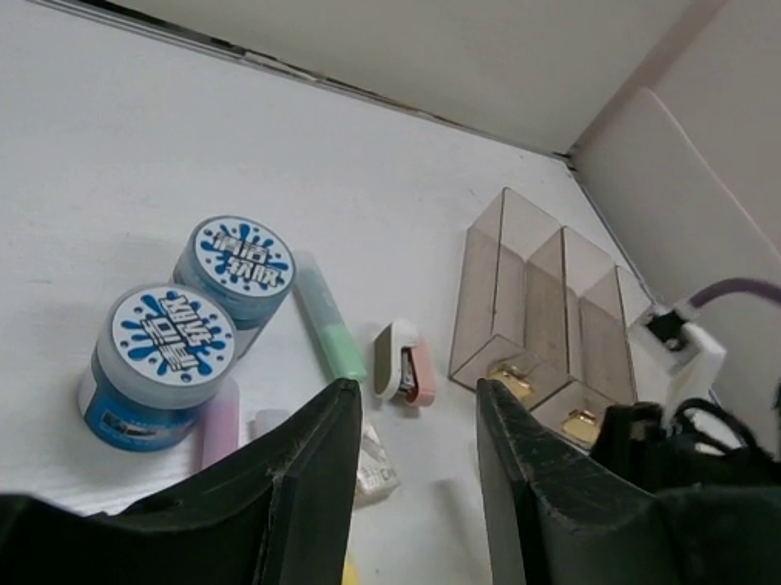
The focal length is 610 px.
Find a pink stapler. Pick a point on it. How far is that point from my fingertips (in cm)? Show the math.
Where the fingertips would meet: at (417, 389), depth: about 14.9 cm
Pink stapler: at (403, 368), depth: about 44.2 cm
Forward = object depth - fingertip depth = 44.2 - 14.9 = 29.3 cm
Right of the fingertips: about -2.1 cm
Down from the fingertips: about 1.6 cm
Total distance = sqrt(forward^2 + right^2 + down^2) = sqrt(29.3^2 + (-2.1)^2 + 1.6^2) = 29.4 cm
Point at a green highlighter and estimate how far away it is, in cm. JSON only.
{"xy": [346, 361], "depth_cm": 41.8}
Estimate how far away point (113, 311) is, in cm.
28.2
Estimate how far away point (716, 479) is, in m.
0.30
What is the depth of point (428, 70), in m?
0.73
